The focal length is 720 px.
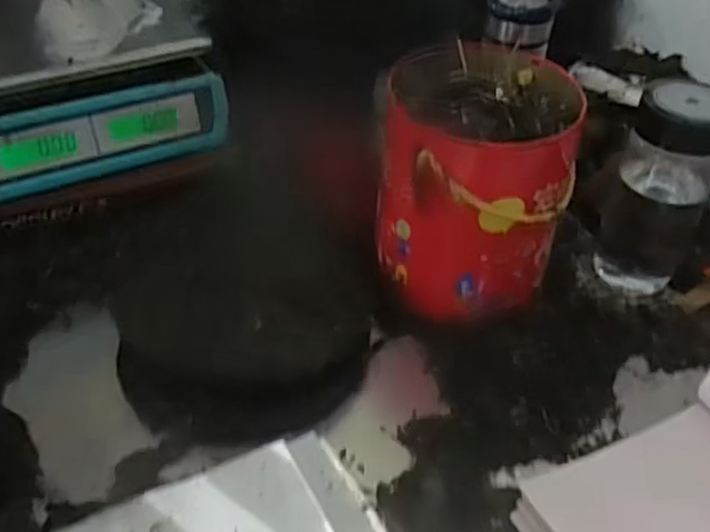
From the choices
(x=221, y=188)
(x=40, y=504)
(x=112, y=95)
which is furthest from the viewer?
(x=221, y=188)

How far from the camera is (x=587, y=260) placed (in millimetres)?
695

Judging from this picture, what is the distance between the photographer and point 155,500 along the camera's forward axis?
0.461m

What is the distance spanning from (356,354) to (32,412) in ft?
0.809

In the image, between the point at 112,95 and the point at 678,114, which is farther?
the point at 112,95

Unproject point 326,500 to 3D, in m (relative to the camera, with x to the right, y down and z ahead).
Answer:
(-0.018, 0.150, 0.463)

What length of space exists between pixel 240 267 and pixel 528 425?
26.0 centimetres

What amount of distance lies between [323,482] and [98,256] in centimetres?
31.2

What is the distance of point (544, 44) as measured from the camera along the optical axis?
2.277 ft

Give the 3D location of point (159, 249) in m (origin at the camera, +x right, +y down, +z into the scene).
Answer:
(-0.164, -0.014, 0.607)

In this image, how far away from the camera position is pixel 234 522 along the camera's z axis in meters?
0.452

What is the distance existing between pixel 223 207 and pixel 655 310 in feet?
1.320

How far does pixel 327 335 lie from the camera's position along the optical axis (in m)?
0.538

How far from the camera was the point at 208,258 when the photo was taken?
1.959ft

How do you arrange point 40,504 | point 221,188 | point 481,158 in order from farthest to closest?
point 221,188 → point 481,158 → point 40,504

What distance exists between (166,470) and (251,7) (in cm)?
48.1

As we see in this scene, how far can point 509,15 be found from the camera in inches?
26.72

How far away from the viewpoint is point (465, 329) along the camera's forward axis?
622 millimetres

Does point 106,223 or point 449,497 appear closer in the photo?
point 449,497

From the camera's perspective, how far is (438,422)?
0.548 meters

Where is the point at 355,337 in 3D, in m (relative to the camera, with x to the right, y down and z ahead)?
(0.001, 0.056, 0.564)

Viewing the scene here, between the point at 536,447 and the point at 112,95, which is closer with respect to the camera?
the point at 536,447

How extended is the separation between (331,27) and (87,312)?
1.247 feet
